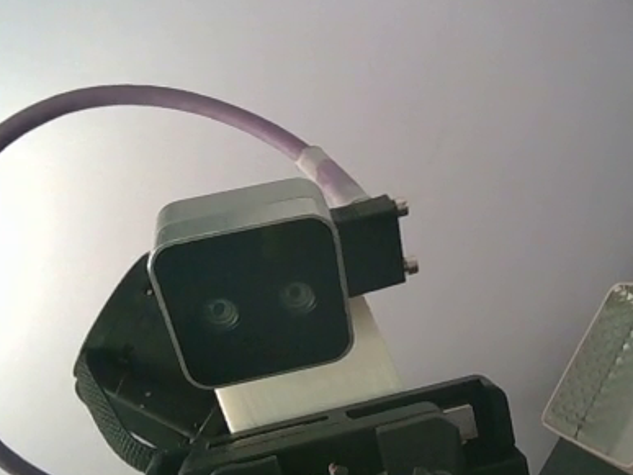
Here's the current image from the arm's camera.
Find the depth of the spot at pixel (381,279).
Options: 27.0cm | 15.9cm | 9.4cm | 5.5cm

15.9cm

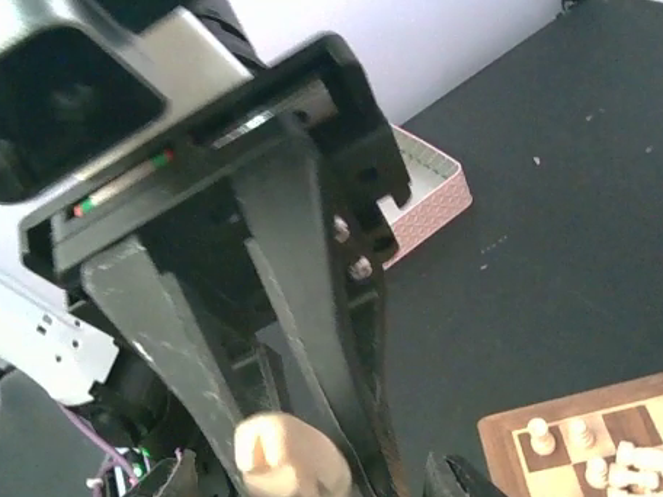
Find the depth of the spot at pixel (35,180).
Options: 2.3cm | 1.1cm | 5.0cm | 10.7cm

10.7cm

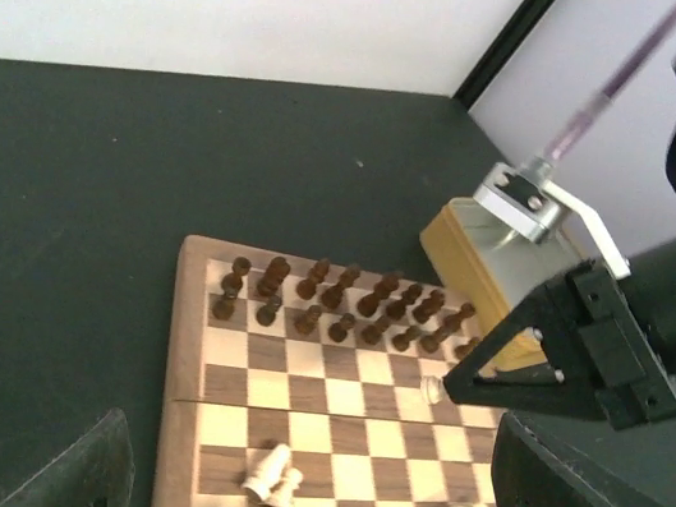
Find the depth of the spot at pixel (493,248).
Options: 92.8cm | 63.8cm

63.8cm

